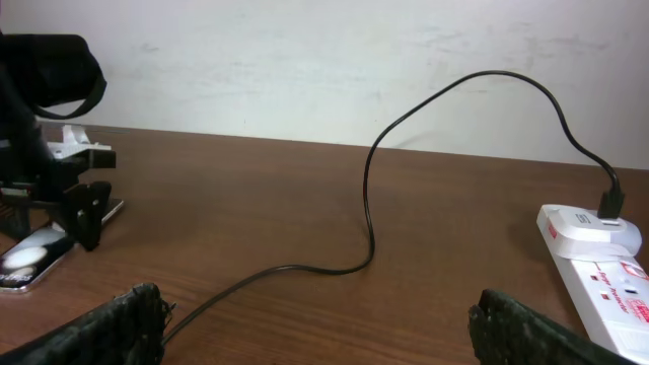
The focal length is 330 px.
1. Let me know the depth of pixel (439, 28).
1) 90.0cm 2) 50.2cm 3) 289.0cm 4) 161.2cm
2
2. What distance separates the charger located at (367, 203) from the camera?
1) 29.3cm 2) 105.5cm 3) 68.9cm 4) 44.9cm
4
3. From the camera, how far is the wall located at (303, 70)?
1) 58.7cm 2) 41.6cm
1
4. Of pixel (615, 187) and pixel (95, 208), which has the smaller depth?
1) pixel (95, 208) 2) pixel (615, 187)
2
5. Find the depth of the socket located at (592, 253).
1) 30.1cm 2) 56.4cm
1
